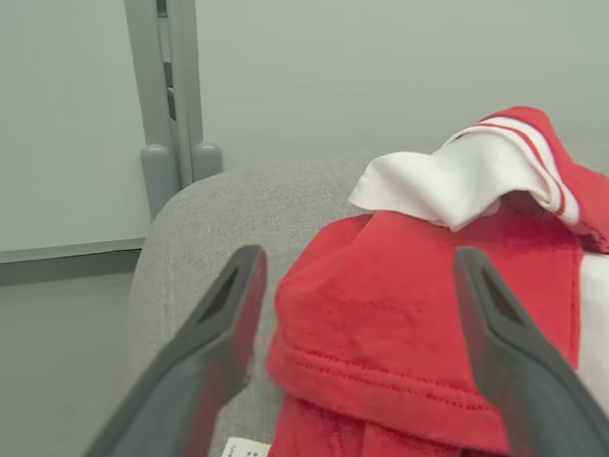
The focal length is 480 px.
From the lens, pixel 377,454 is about 153 mm away.
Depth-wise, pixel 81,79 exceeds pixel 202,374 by 540 mm.
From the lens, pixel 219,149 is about 708 mm away.
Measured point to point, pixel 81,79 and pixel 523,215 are 598 mm apart.
